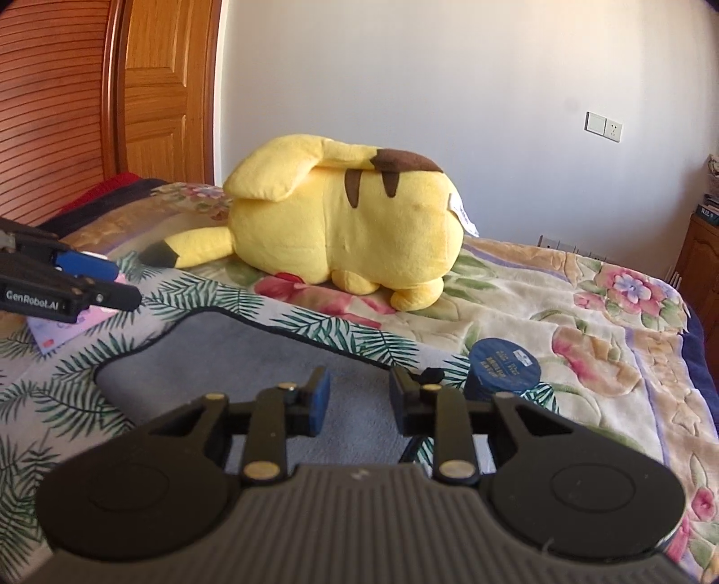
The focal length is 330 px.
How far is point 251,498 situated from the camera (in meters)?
0.047

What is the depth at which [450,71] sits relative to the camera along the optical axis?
1.121m

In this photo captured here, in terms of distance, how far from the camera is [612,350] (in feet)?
1.361

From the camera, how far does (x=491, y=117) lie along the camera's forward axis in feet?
3.804

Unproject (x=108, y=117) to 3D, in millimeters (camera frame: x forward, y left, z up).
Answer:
(604, 685, 480)

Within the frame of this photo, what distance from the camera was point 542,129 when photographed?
3.603 ft

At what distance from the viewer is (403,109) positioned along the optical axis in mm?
1274

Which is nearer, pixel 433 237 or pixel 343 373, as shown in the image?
pixel 343 373

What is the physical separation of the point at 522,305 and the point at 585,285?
0.202m

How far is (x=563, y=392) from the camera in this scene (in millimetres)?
348

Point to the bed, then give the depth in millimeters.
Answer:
(584, 315), 499 millimeters

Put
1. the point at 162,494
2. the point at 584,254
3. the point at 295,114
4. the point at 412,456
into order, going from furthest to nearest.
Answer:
the point at 295,114 > the point at 584,254 > the point at 412,456 > the point at 162,494

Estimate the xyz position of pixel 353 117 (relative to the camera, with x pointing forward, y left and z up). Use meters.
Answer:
(1.361, 0.034, 0.811)

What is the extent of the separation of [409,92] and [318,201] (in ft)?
3.535

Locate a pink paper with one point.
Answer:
(63, 328)

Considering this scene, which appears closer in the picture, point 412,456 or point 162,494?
point 162,494

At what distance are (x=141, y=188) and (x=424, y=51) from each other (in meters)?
1.202

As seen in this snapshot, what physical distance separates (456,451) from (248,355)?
301mm

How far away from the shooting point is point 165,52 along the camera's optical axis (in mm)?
1061
